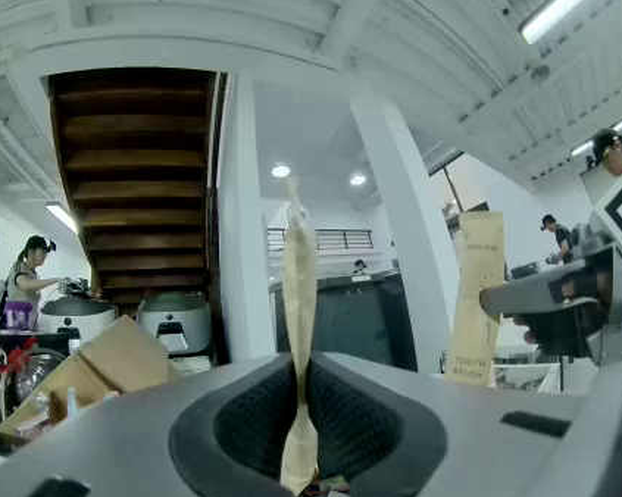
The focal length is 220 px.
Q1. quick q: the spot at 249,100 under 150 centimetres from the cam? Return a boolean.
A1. True

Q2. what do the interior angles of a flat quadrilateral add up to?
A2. 360 degrees

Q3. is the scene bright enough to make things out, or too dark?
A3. It's bright enough, with ceiling lights on and most things easy to make out.

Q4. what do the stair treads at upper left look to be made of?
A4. dark brown wood

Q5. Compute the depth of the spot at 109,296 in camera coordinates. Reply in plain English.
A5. Approximately 193.1 centimetres.

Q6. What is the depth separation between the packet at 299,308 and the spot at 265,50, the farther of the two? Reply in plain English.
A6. Close to 96.3 centimetres.

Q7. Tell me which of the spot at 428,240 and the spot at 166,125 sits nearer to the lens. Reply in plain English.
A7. The spot at 428,240 is closer to the camera.

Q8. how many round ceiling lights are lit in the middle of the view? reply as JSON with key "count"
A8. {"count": 2}

